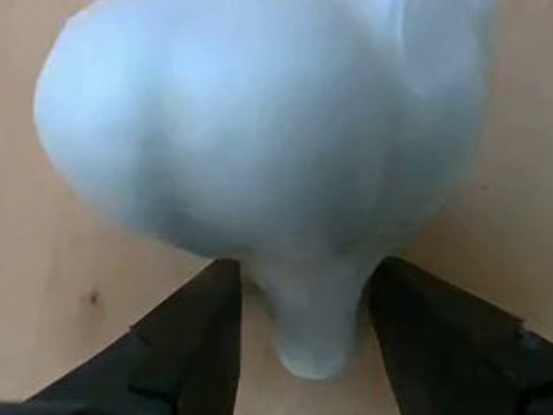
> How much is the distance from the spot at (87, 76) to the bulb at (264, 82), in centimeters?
approximately 2.5 cm
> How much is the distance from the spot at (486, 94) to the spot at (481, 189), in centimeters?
approximately 1.7 cm
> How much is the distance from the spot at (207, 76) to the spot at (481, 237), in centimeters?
approximately 5.9 cm
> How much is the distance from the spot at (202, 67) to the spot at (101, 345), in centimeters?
approximately 6.5 cm
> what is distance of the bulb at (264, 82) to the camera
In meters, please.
approximately 0.075 m
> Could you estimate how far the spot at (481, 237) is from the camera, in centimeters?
approximately 10.5 cm
